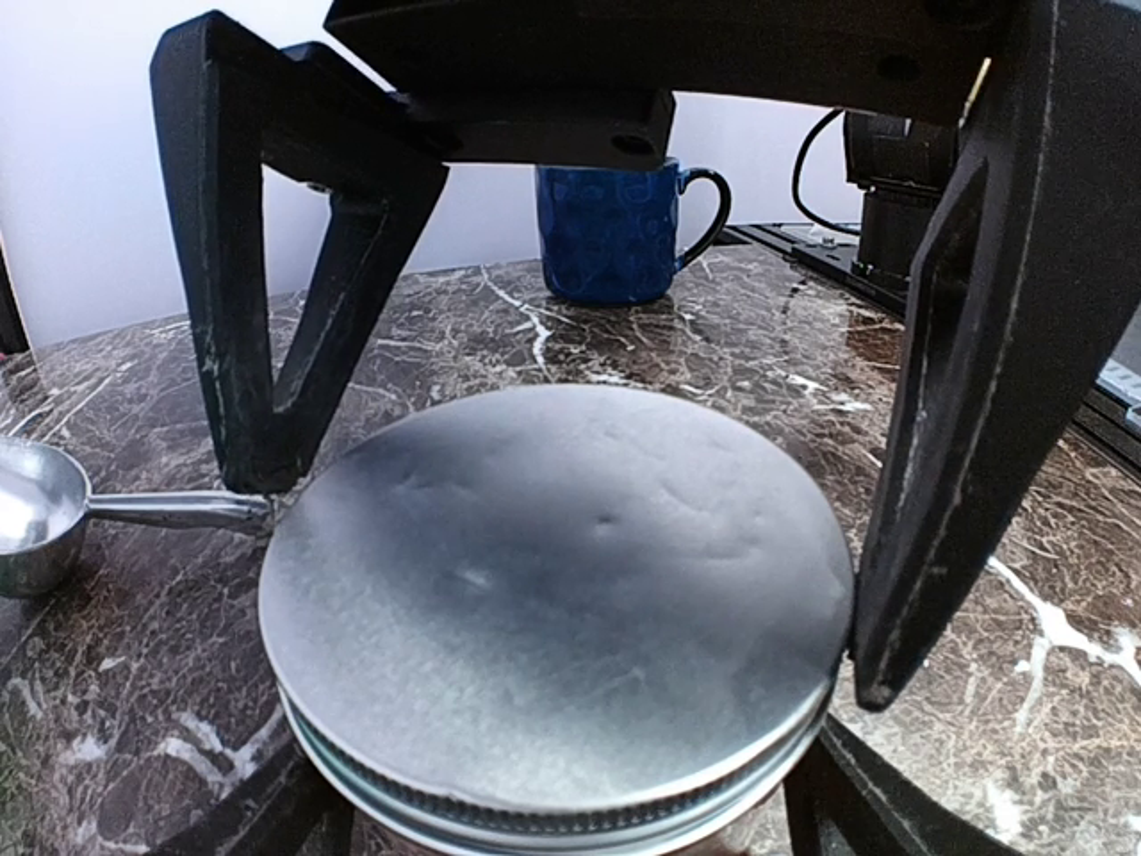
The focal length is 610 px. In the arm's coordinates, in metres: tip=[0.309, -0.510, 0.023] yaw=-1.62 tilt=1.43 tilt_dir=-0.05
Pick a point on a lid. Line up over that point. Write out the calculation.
Lid: pixel (557, 607)
Where the gripper would land: (571, 754)
Gap right in the picture ≈ -0.001 m
Gap up in the picture ≈ -0.002 m
Picture right, in the arm's axes = (cos(yaw), sin(yaw)) = (cos(-1.62), sin(-1.62)) = (-0.049, -0.999)
Picture up, in the arm's axes = (-sin(yaw), cos(yaw)) = (0.999, -0.049)
Move = gap right × picture right + gap up × picture up = -0.001 × (-0.049, -0.999) + (-0.002) × (0.999, -0.049) = (-0.002, 0.001) m
Goal = tip + move = (0.309, -0.510) + (-0.002, 0.001) = (0.307, -0.509) m
Distance to move = √((-0.002)² + 0.001²) = 0.002 m
Lined up to begin with (within 0.02 m)? 0.002 < 0.02, so yes
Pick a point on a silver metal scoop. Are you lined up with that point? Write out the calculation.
Silver metal scoop: pixel (49, 503)
Where the gripper would land: (571, 754)
Gap right in the picture ≈ -0.182 m
Gap up in the picture ≈ 0.075 m
Picture right, in the arm's axes = (cos(yaw), sin(yaw)) = (cos(-1.62), sin(-1.62)) = (-0.049, -0.999)
Picture up, in the arm's axes = (-sin(yaw), cos(yaw)) = (0.999, -0.049)
Move = gap right × picture right + gap up × picture up = -0.182 × (-0.049, -0.999) + 0.075 × (0.999, -0.049) = (0.084, 0.178) m
Goal = tip + move = (0.309, -0.510) + (0.084, 0.178) = (0.393, -0.332) m
Distance to move = √(0.084² + 0.178²) = 0.197 m
Lined up (within 0.02 m)? 0.197 ≥ 0.02, so no
